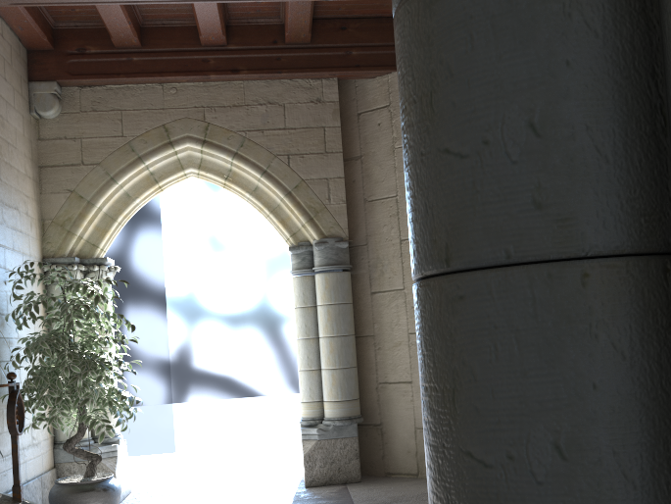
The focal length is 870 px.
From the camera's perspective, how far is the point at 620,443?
23.3 inches

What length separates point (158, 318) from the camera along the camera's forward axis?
8029mm

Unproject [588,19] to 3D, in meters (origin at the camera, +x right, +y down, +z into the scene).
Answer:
(0.18, -0.17, 0.62)

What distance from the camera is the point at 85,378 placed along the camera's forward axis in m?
4.93

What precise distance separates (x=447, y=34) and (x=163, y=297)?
759 centimetres

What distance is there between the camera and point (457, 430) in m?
0.65

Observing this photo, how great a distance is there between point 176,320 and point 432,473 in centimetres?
752

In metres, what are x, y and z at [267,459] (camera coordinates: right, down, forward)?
(-0.61, 1.88, 7.85)

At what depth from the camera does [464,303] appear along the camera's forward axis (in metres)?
0.65

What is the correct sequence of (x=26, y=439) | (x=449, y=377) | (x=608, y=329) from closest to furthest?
(x=608, y=329) < (x=449, y=377) < (x=26, y=439)

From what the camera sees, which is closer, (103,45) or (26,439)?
(26,439)

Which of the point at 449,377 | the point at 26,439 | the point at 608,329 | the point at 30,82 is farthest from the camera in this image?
the point at 30,82

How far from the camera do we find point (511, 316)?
0.62m

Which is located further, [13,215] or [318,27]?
[318,27]

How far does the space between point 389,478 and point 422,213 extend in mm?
5737

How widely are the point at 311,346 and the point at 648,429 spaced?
5.81m

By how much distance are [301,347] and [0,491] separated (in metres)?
2.29

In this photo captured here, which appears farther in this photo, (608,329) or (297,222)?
(297,222)

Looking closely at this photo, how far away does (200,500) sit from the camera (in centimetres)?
594

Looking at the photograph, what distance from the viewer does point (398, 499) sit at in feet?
17.6

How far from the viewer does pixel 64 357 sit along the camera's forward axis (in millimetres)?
5118

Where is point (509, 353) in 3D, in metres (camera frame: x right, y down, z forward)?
(0.13, 0.07, 0.62)

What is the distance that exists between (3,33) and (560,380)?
18.8ft
